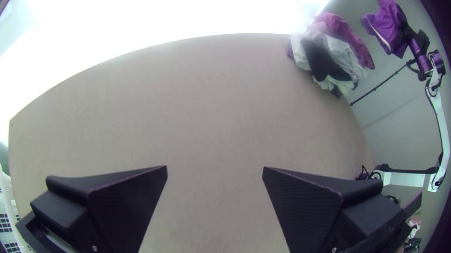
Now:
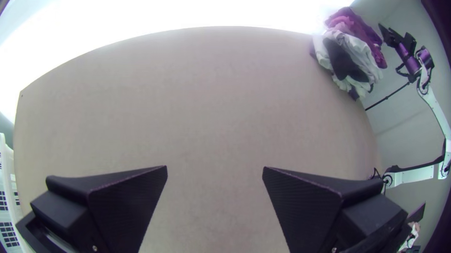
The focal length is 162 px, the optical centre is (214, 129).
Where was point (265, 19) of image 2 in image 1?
[240, 25]
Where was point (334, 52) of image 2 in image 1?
[312, 53]
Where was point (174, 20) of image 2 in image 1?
[146, 38]
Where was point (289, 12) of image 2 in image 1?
[266, 13]
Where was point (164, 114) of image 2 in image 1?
[137, 139]
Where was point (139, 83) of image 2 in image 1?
[114, 109]
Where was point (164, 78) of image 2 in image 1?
[136, 102]
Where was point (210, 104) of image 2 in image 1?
[180, 125]
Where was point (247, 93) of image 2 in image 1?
[218, 109]
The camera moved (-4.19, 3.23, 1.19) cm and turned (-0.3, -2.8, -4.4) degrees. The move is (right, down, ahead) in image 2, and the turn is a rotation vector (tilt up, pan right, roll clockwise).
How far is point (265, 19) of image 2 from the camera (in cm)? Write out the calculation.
Same point in image 1: (240, 25)
Lens distortion: too large to triangulate
Depth ≈ 48.3 cm
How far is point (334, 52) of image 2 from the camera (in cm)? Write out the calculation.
Same point in image 1: (312, 53)
Lens distortion: too large to triangulate
Depth ≈ 39.4 cm
